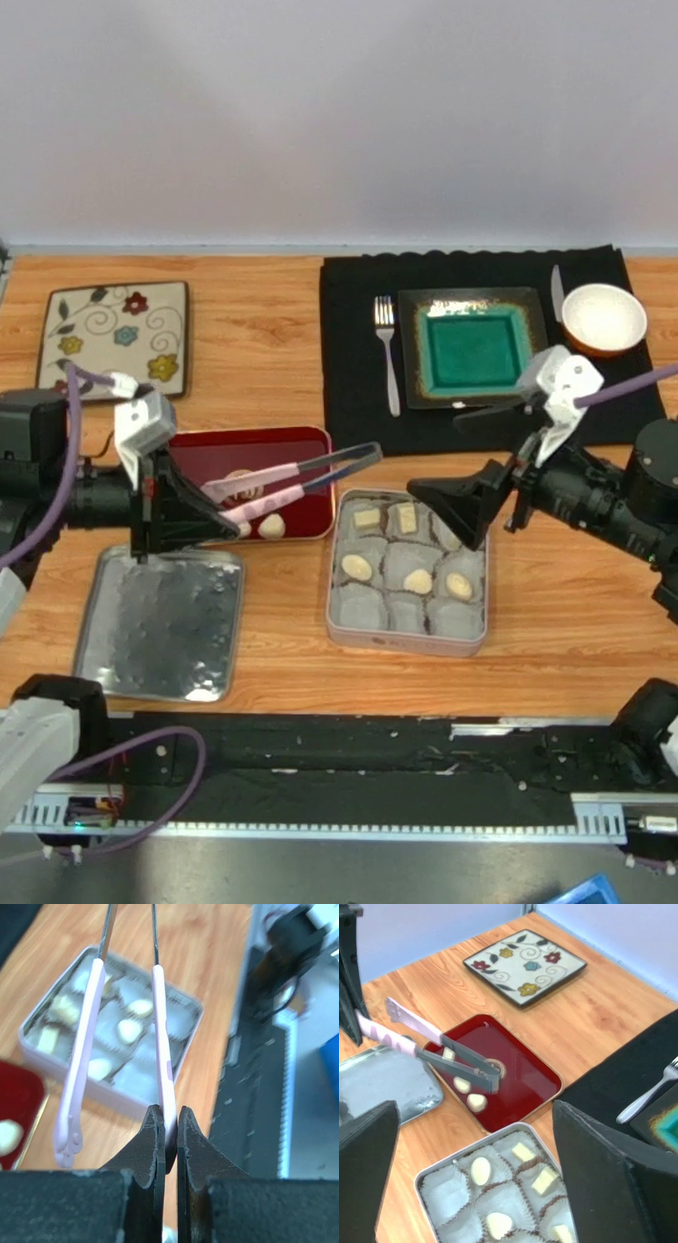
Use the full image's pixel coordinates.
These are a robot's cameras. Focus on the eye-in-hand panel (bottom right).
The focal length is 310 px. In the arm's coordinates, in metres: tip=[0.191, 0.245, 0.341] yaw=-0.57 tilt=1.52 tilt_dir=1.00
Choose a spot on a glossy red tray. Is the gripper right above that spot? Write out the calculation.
Glossy red tray: at (532, 1070)
Where the gripper would land: (492, 1226)
Offset right in the picture ≈ 0.082 m
Offset up in the picture ≈ 0.259 m
Picture right, in the arm's axes = (cos(yaw), sin(yaw)) = (cos(-0.57), sin(-0.57)) = (0.842, -0.540)
Picture up, in the arm's axes = (-sin(yaw), cos(yaw)) = (0.540, 0.842)
Move = offset right × picture right + offset up × picture up = 0.082 × (0.842, -0.540) + 0.259 × (0.540, 0.842) = (0.209, 0.174) m
Goal = tip + move = (0.191, 0.245) + (0.209, 0.174) = (0.400, 0.419) m
Length of the move = √(0.209² + 0.174²) = 0.272 m
Lined up (within 0.02 m)? 0.272 ≥ 0.02, so no
